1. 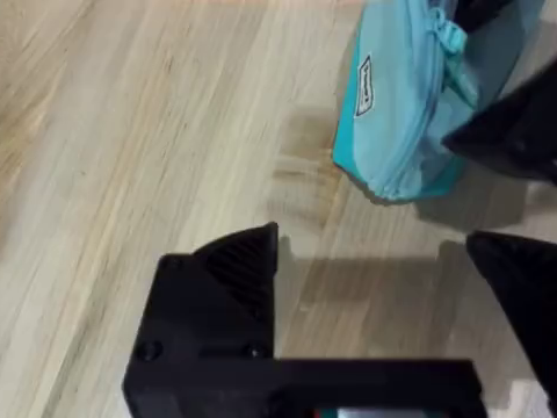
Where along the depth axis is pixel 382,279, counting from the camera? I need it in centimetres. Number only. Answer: 26.2
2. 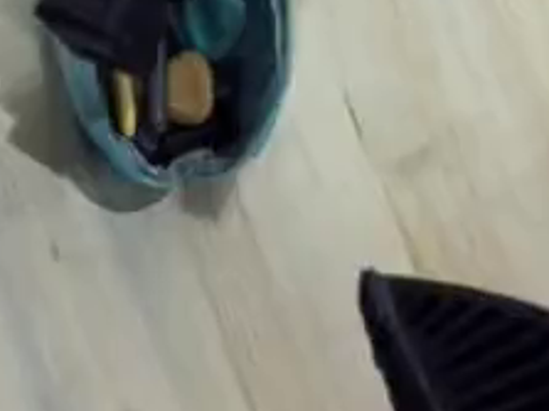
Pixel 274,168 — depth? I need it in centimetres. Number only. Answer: 56.0
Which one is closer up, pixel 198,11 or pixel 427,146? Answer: pixel 198,11
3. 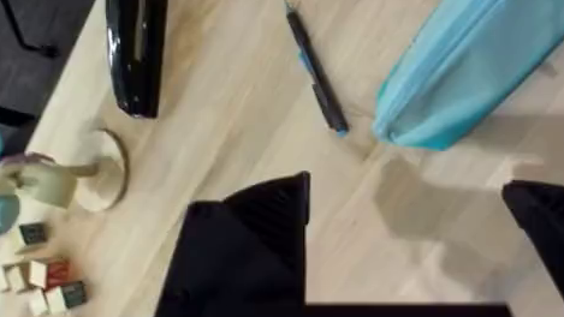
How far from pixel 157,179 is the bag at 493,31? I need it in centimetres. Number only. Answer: 38.5
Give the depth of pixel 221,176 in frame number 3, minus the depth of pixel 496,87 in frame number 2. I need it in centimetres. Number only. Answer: -16.6
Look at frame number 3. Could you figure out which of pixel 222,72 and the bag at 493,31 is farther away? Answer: pixel 222,72
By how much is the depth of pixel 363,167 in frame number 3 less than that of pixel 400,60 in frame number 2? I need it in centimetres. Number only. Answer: 21.9
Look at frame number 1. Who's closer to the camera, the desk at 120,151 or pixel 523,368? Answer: pixel 523,368
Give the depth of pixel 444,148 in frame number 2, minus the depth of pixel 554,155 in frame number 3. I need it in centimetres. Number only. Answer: 29.3
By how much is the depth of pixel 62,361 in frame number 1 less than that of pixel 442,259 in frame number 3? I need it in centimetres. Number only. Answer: 7.5
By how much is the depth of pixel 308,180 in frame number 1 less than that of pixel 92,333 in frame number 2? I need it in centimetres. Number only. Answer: 21.4
